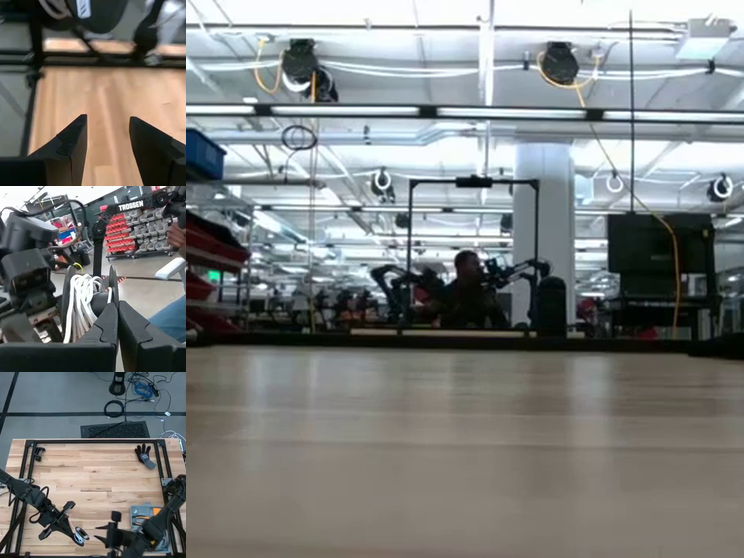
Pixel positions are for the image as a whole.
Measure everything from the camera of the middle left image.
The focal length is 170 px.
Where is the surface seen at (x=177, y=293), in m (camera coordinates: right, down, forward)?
(1.030, 0.179, 1.976)

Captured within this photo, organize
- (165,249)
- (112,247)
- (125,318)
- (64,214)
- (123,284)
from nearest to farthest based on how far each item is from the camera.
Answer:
(125,318) < (123,284) < (165,249) < (112,247) < (64,214)

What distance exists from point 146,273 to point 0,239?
262.9 centimetres

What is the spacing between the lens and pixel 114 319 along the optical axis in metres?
0.076

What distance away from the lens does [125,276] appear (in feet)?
10.046

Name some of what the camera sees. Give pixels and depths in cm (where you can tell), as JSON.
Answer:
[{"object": "reel", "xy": [91, 302], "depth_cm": 12.0}, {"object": "white cord", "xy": [81, 302]}]

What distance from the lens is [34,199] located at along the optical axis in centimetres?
495.5

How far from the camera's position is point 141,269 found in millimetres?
3055

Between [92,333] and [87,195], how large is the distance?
5743 mm

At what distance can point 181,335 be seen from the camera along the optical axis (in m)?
0.603

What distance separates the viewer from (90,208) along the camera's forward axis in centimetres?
527.4

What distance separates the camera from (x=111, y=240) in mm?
3989

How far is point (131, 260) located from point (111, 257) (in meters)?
0.568

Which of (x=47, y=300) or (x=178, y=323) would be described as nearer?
(x=47, y=300)

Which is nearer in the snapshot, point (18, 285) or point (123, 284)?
point (18, 285)

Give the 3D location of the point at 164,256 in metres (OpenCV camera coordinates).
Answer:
(1.439, -0.452, 3.283)

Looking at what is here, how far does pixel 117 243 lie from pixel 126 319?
398.1cm

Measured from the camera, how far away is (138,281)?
2.679m
